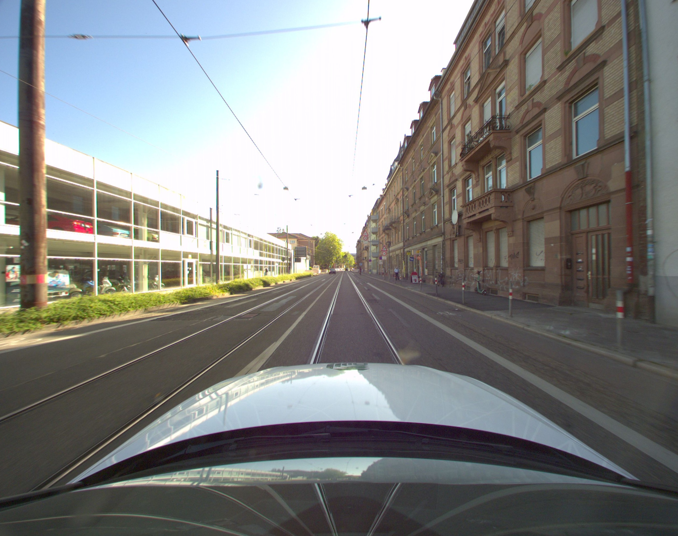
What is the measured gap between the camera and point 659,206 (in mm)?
6147

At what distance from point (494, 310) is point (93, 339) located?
11.1m

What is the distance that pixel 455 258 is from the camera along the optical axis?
1752 centimetres

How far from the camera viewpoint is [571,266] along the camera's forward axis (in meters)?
8.85

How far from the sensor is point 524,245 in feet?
35.6

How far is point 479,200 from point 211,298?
14.9 metres

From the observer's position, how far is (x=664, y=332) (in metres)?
5.46

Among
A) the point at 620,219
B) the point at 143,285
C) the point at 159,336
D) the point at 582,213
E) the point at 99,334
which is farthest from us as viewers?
the point at 143,285

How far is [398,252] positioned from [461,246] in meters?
19.4

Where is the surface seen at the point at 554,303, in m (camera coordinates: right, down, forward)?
(7.53, 1.30, 9.05)

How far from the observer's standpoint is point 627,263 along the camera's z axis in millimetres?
6721

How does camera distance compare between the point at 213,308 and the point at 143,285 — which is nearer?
the point at 213,308

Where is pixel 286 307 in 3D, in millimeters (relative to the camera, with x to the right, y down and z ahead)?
(-2255, 1597, 9943)

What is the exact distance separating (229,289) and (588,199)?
57.8 feet

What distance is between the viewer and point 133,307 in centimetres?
966

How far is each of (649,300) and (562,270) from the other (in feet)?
9.12

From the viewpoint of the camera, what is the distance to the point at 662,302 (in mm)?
6103

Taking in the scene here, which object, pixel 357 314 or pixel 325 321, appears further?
pixel 357 314

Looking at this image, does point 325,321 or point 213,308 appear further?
point 213,308

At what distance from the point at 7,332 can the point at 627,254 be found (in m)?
16.0

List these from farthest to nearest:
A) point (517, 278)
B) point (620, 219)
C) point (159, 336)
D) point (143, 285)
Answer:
point (143, 285) → point (517, 278) → point (620, 219) → point (159, 336)

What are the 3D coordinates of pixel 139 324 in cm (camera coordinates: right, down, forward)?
(-584, 163, 723)

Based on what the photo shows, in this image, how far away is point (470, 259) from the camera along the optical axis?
15.9 metres
